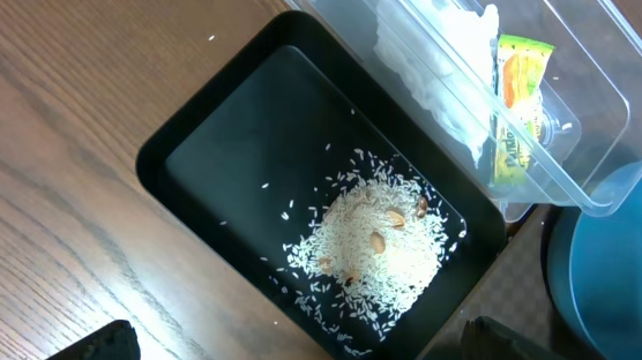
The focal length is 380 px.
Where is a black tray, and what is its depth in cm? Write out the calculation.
Pixel: (291, 100)
Opposite edges: (209, 83), (445, 319)
Apparent size = sqrt((445 - 209)^2 + (319 - 83)^2) = 334 px
Real size ≈ 28.1 cm
Distance = focal length * real size / apparent size = 380 * 28.1 / 334 = 32.0 cm
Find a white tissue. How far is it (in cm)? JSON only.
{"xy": [442, 89], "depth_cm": 31.0}
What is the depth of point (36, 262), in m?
0.287
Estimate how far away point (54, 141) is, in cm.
29.2
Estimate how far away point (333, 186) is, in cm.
33.6
